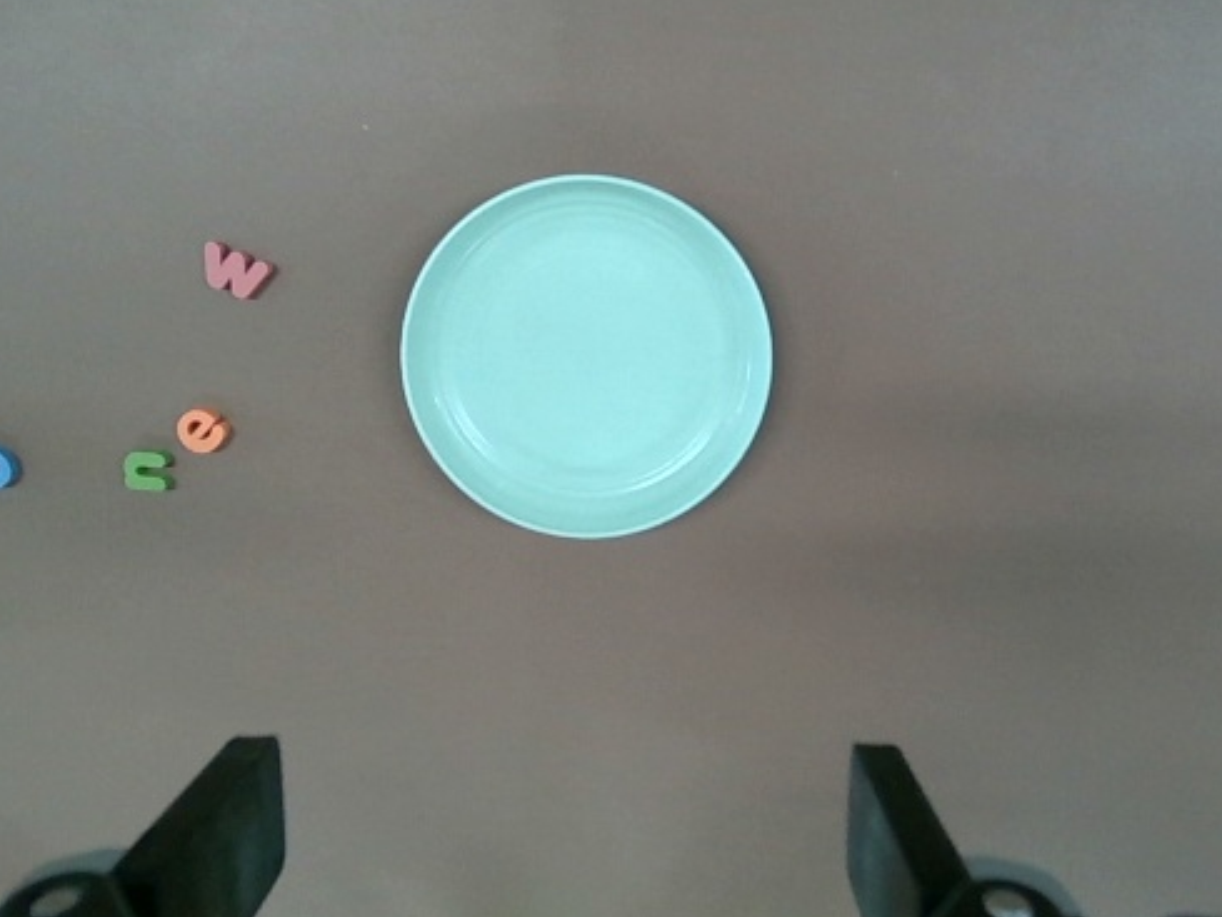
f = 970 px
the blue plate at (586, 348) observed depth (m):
0.54
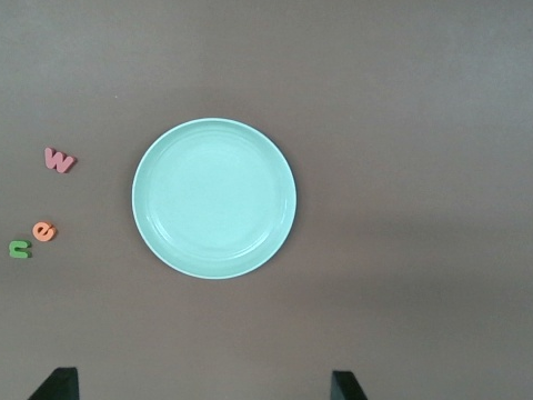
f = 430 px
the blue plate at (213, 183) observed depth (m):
0.53
